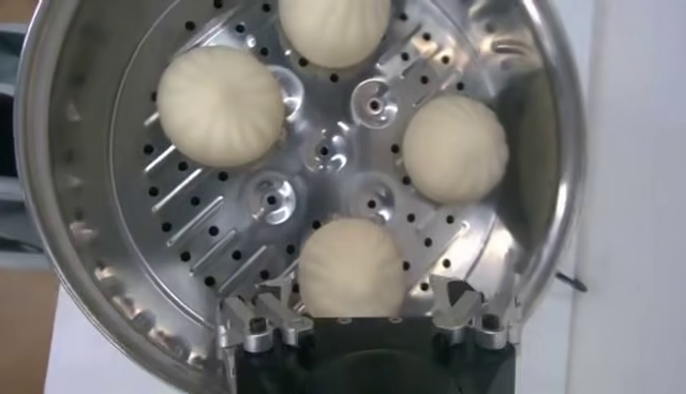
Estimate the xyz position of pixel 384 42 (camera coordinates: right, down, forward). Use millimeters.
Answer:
(27, -116, 258)

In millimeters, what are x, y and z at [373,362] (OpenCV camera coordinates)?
(10, 61, 134)

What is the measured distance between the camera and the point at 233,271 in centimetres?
23.7

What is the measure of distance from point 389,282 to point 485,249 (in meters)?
0.084

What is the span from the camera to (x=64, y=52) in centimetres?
17.3

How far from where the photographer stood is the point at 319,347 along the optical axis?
0.146m

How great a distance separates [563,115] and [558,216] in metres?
0.060

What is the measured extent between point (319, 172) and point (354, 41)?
0.089m

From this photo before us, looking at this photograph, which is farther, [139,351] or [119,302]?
[119,302]

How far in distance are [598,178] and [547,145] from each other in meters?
0.275

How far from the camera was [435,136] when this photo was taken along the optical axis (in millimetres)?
226

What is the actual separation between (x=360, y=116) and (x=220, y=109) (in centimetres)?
10.0

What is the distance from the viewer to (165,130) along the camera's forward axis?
0.204 meters

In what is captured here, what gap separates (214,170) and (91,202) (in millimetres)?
71

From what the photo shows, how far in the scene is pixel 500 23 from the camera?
8.98 inches

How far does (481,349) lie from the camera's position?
14.5 centimetres

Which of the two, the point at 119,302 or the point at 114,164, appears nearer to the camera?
the point at 119,302

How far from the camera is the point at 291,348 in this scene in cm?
14.6

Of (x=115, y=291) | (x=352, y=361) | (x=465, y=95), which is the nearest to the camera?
(x=352, y=361)

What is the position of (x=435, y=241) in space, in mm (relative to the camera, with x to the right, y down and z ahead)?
(65, 30, 262)

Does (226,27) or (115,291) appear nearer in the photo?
(115,291)

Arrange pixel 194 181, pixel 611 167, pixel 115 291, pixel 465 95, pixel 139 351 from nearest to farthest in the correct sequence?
pixel 139 351 < pixel 115 291 < pixel 194 181 < pixel 465 95 < pixel 611 167

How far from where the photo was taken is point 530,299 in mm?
215
